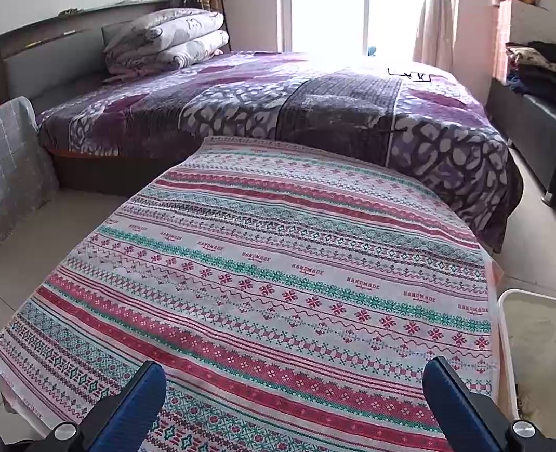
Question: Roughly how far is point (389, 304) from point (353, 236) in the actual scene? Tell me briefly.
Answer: distance from point (389, 304) to point (353, 236) is roughly 12.7 centimetres

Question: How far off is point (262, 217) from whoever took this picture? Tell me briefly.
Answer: Point (262, 217) appears at a camera distance of 48.8 centimetres.

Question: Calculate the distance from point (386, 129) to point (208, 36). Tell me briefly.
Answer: Point (208, 36) lies at a distance from point (386, 129) of about 169.9 centimetres.

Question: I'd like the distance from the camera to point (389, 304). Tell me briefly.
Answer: Point (389, 304) sits 34.4 centimetres from the camera.

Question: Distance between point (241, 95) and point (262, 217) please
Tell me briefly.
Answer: From point (241, 95) to point (262, 217) it is 48.5 centimetres.

